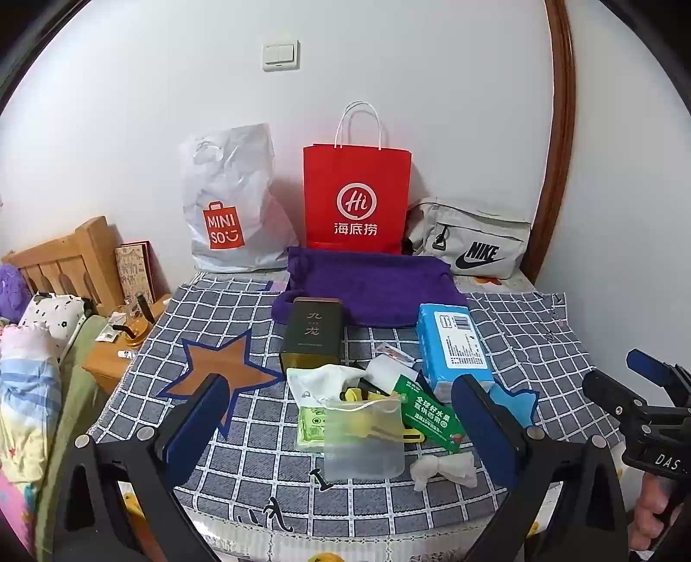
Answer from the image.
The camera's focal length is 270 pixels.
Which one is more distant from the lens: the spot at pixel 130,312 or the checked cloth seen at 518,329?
spot at pixel 130,312
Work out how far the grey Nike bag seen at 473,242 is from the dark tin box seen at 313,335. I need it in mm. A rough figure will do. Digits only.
457
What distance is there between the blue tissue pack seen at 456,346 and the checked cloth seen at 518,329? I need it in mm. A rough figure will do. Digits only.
239
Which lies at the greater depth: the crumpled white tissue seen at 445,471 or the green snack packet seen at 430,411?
green snack packet
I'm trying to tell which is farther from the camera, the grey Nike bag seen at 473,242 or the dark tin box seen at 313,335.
grey Nike bag
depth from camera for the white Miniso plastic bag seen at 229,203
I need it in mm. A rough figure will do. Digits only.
456
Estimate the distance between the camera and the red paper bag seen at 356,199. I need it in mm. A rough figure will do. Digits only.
544
